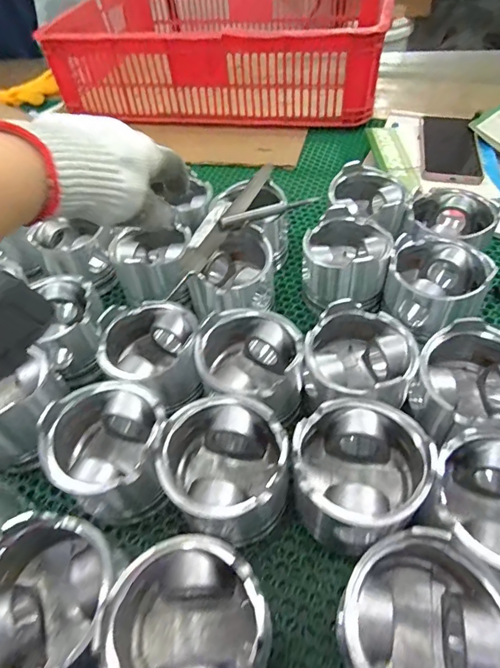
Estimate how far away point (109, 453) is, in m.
0.30
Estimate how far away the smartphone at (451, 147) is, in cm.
60.1
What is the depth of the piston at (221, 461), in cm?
32.8
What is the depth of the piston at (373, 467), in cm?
31.6
